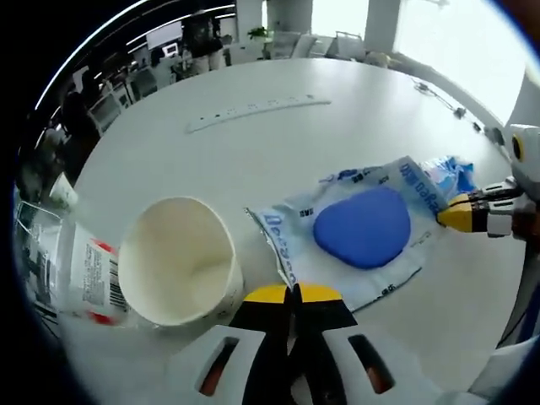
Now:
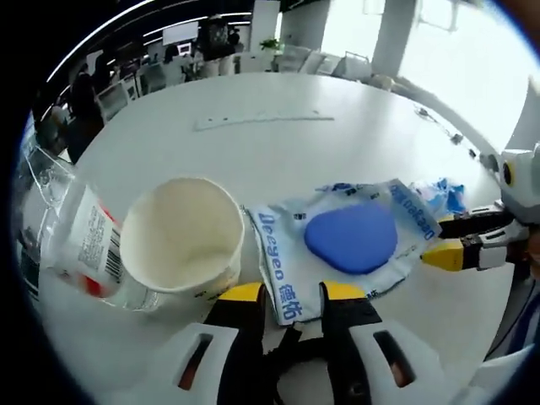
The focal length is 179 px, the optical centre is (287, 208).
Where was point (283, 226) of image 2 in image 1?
[291, 226]
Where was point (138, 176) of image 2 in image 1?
[137, 188]
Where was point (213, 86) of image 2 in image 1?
[203, 83]
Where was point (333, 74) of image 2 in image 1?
[327, 55]
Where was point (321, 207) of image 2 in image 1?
[327, 199]
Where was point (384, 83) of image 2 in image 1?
[379, 59]
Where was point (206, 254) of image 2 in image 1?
[213, 263]
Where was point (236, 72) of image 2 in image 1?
[227, 64]
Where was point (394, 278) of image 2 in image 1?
[410, 268]
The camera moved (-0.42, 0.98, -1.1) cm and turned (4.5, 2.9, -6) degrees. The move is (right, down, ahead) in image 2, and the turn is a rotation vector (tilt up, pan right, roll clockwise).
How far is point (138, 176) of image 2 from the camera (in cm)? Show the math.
Match in image 1: (137, 188)
Lens distortion: too large to triangulate
Depth by eye ≈ 19.9 cm
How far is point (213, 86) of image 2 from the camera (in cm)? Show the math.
Match in image 1: (203, 83)
Lens distortion: too large to triangulate
Depth by eye ≈ 49.2 cm
